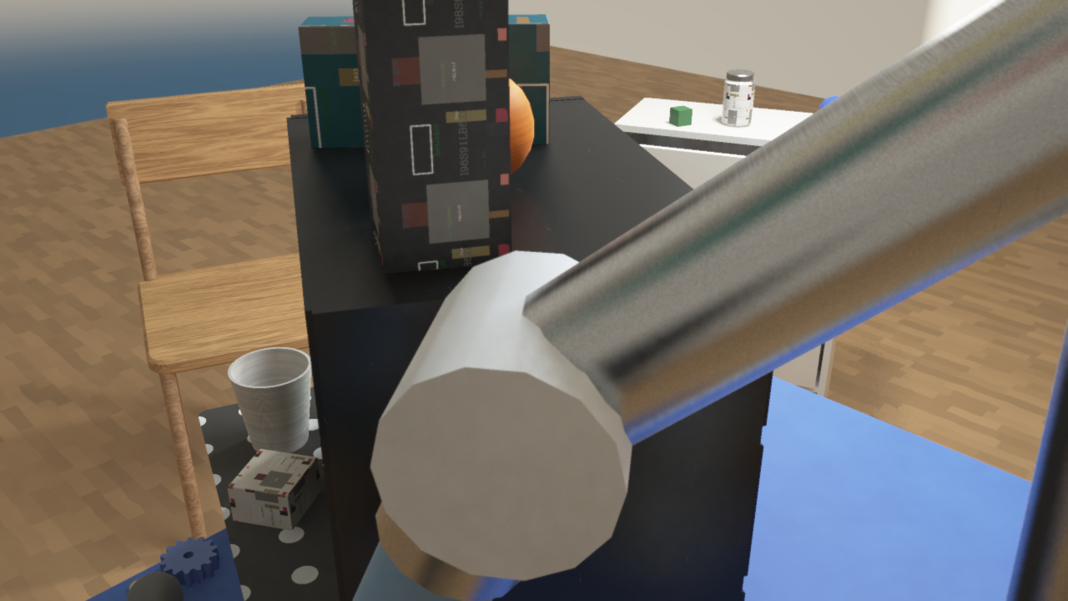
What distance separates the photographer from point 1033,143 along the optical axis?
0.250 meters

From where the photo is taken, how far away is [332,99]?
2.237 ft

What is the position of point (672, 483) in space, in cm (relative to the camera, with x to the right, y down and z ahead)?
(8.1, 10.8, 56.1)

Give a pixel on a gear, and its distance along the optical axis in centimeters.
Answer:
(190, 561), 81.6 centimeters

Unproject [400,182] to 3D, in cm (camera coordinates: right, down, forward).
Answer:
(-6.7, -5.9, 47.8)

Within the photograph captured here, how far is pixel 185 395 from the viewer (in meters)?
2.525

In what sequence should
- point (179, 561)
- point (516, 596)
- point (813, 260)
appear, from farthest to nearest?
point (179, 561)
point (516, 596)
point (813, 260)

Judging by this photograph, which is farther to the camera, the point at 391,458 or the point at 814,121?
the point at 391,458

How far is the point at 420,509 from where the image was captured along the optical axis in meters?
0.315

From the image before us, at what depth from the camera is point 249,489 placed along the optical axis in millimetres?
864

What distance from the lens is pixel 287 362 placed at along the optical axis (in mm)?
1004

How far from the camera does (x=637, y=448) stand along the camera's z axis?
543mm

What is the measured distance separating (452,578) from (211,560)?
0.553 metres

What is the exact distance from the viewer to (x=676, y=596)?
0.602 meters

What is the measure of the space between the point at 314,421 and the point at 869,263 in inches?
33.33

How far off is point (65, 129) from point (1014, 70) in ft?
17.182

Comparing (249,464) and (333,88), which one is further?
(249,464)

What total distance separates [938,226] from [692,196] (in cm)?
7.4

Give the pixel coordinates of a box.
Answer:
(274,489)
